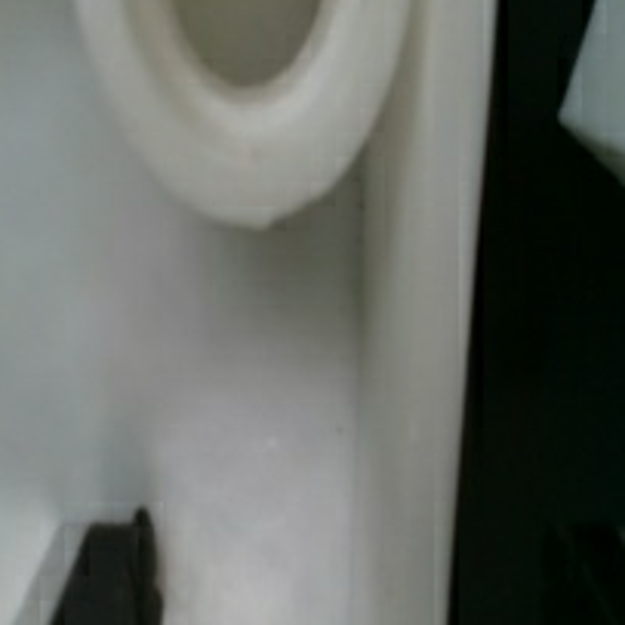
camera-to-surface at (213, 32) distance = 2.8 in.
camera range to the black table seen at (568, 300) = 3.8 in.
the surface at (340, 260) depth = 3.3 in.
